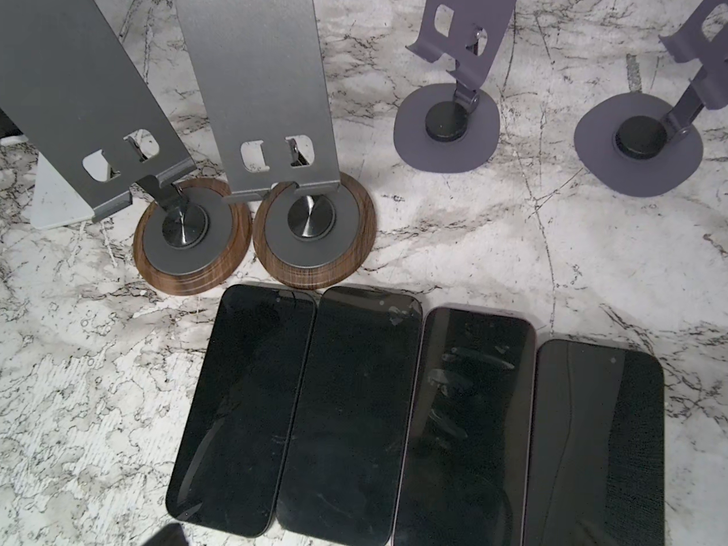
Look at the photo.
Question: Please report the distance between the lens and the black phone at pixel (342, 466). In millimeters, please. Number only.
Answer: 233

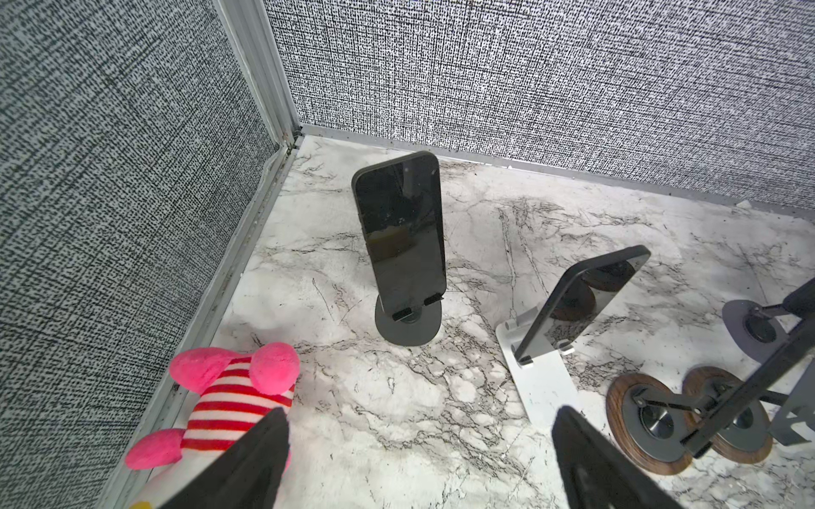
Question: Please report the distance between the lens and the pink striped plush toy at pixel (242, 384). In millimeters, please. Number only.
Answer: 244

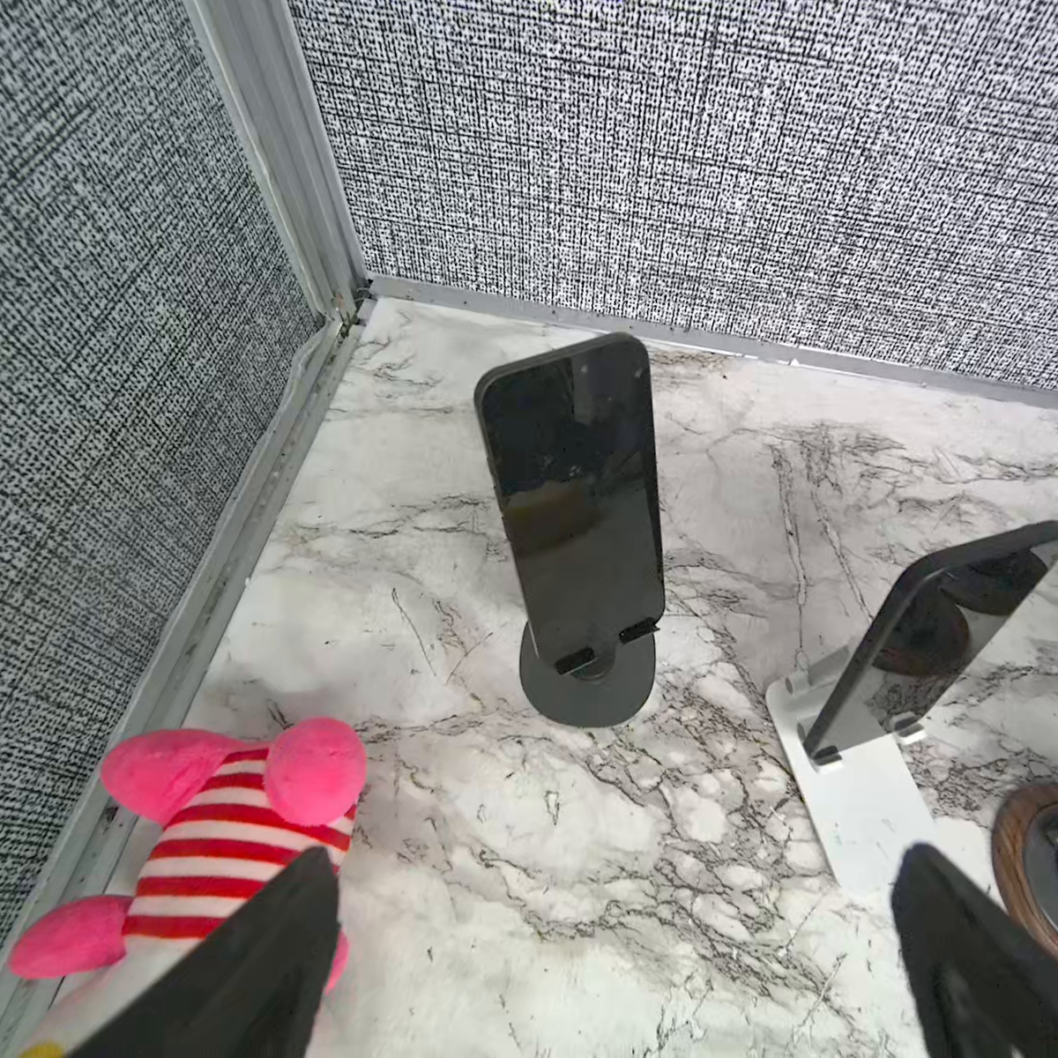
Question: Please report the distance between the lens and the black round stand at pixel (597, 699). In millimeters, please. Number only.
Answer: 349

